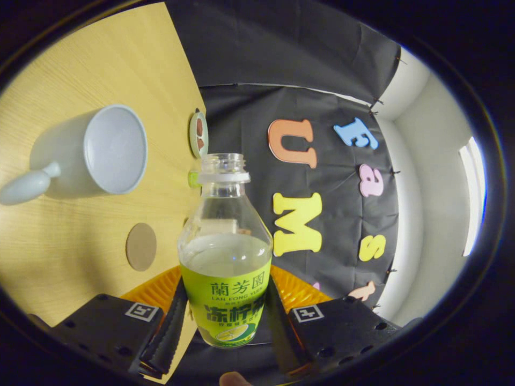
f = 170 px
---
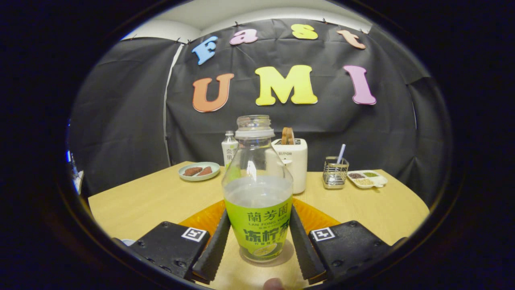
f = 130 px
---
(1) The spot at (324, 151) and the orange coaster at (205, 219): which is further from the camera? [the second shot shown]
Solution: The spot at (324, 151) is the farther one.
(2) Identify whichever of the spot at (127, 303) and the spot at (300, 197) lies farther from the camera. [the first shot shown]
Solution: I'd go with the spot at (300, 197).
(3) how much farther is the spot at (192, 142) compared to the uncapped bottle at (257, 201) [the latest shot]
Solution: 0.70 m.
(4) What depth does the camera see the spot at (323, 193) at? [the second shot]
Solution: 0.37 m.
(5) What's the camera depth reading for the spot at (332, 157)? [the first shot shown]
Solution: Around 0.97 m.
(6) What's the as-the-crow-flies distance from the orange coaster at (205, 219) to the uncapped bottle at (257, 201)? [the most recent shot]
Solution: ~0.05 m
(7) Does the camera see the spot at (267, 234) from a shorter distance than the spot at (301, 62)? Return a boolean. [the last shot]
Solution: True
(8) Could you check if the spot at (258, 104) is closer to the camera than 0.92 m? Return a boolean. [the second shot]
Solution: True
